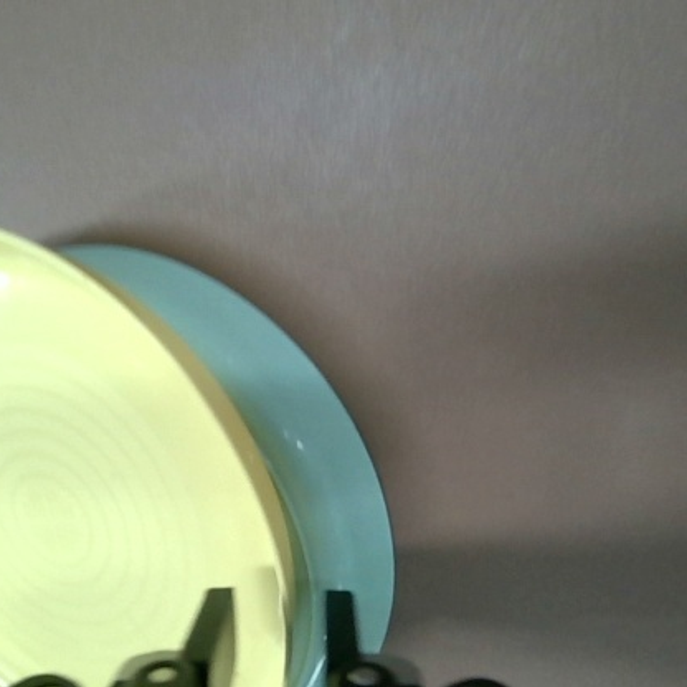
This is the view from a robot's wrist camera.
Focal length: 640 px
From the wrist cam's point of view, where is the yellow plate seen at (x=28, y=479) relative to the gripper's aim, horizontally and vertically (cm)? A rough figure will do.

8 left and 3 up

